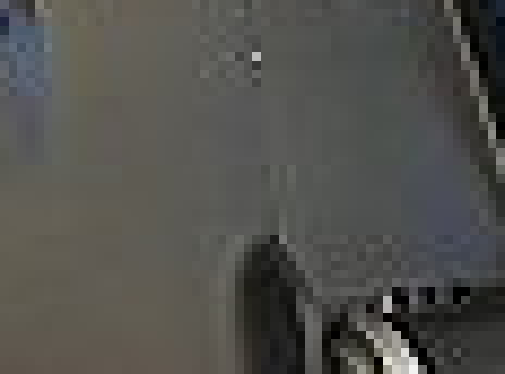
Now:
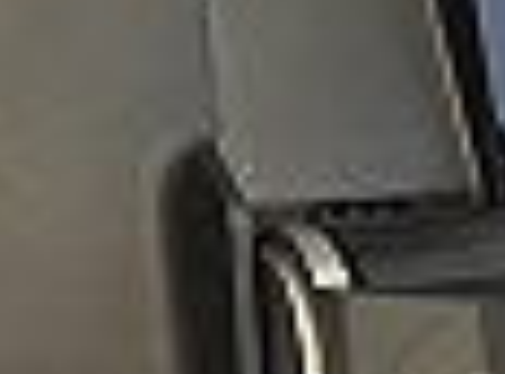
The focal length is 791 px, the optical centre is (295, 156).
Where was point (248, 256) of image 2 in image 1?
[318, 351]
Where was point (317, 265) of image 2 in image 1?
[392, 360]
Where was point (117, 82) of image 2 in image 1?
[186, 184]
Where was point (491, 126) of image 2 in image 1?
out of view
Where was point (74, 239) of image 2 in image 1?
[150, 340]
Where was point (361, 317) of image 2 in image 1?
out of view
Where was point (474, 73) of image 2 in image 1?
out of view
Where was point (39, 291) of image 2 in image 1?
out of view
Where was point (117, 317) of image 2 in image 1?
out of view
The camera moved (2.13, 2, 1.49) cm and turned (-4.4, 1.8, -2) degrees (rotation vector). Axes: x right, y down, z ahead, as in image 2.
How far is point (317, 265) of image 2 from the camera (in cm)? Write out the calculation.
Same point in image 1: (392, 360)
Lens distortion: small
With the camera's turn undone = (392, 360) rotated by (4.4, -1.8, 2) degrees = (359, 299)
Parallax in x = 359 - 317 = 42 px
Pixels from centre = 359 - 295 = 64 px
Depth = (focal length * move right - pixels from centre * move ahead) / parallax = (791 * 2.13 - 64 * 1.49) / 42 = (1684.83 - 95.36) / 42 = 1589.47 / 42 = 37.8 cm
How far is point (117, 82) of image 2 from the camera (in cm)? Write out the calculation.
Same point in image 1: (186, 184)
Lens distortion: small
With the camera's turn undone = (186, 184) rotated by (4.4, -1.8, 2) degrees = (161, 119)
Parallax in x = 161 - 117 = 44 px
Pixels from centre = 161 - 295 = -134 px
Depth = (focal length * move right - pixels from centre * move ahead) / parallax = (791 * 2.13 - (-134) * 1.49) / 44 = (1684.83 - (-199.66)) / 44 = 1884.49 / 44 = 42.8 cm
